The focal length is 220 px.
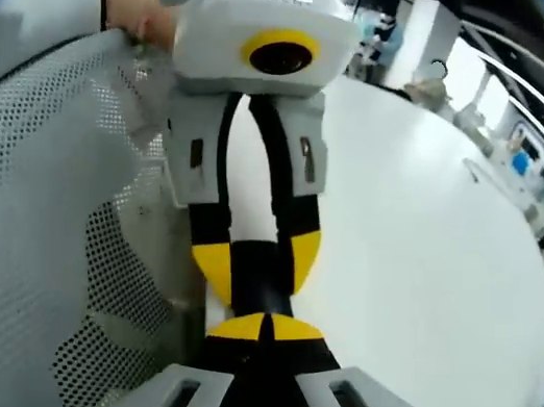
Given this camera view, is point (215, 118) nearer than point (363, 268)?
Yes

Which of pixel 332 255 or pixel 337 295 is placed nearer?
pixel 337 295

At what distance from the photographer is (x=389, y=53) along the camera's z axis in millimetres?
1815

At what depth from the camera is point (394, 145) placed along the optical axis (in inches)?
13.92

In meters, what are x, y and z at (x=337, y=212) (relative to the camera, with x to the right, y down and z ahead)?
(0.064, 0.009, 0.209)

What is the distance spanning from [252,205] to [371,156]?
209 millimetres

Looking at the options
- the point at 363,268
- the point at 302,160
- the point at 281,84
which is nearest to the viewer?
the point at 281,84

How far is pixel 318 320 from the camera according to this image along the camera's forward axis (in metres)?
0.138

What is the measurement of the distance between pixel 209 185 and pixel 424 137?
1.855ft

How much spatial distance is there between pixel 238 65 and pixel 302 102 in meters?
0.052

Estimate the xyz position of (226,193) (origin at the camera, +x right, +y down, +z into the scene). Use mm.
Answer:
(-25, -6, 119)

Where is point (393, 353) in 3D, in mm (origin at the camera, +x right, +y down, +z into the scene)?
(98, 117, 125)

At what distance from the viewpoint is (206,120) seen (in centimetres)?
10.4

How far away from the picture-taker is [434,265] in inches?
7.45

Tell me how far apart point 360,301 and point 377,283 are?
2.6cm

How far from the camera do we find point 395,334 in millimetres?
136

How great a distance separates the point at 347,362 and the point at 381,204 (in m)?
0.175

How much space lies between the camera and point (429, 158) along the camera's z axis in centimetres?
36.7

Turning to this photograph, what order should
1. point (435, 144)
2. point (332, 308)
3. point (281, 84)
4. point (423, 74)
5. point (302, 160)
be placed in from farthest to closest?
point (423, 74) > point (435, 144) > point (332, 308) > point (302, 160) > point (281, 84)

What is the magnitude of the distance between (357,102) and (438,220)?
350 mm

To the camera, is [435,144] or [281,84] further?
[435,144]

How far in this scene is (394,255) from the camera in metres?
0.189

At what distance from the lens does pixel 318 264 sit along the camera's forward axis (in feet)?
0.551
